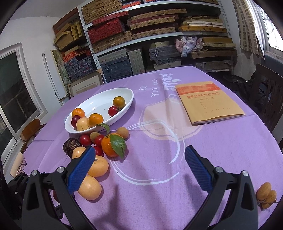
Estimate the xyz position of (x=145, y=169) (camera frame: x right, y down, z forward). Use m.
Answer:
(0.010, 0.085, 0.161)

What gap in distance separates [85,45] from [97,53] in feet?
2.300

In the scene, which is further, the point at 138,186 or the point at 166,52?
the point at 166,52

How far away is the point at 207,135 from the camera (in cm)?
17.5

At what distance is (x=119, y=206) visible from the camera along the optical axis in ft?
0.379

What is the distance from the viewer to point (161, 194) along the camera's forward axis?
118mm

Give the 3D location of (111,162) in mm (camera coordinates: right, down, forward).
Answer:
(-53, 87, 187)

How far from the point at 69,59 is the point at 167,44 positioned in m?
1.482

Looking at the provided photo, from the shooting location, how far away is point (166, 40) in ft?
3.679

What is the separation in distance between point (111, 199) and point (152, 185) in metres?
0.068

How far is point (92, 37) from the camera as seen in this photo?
97.1 cm

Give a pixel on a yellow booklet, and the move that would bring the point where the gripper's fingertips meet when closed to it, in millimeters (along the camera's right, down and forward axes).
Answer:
(208,102), offset (179, -72, 110)

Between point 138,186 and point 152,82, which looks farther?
point 152,82

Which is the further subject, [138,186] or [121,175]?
[121,175]

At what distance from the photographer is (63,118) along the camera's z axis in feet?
1.498

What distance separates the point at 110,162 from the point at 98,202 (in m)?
0.083

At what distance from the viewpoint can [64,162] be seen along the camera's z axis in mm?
210

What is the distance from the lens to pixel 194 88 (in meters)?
0.317
